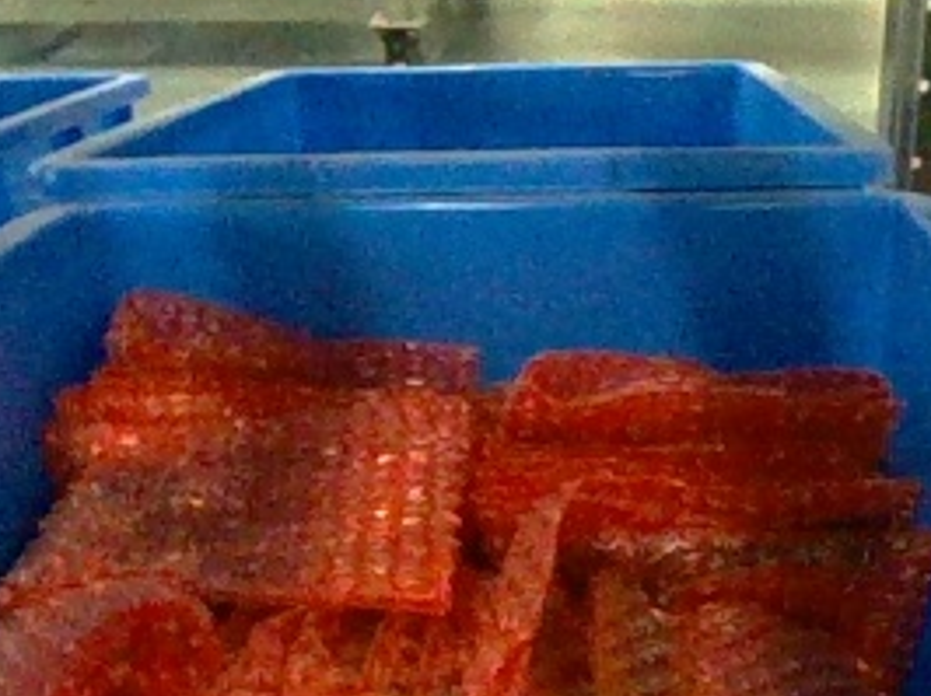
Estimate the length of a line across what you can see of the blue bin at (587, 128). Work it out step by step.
True size ≈ 34.6 cm
Opposite edges: (109, 134), (851, 126)
Size in pixels = √((851 − 109)² + (134 − 126)²) = 742 px
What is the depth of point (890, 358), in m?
0.541
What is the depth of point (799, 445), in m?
0.486
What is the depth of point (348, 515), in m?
0.430
